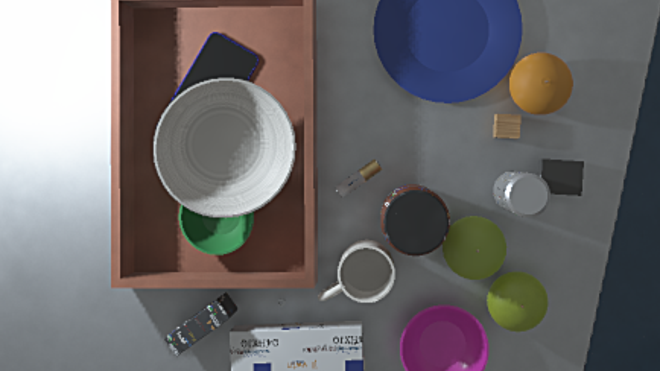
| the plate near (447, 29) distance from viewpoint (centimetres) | 126 |
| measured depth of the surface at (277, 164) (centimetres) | 124 |
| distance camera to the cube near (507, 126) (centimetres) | 124 |
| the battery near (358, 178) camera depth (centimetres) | 126 |
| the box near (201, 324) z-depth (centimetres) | 122 |
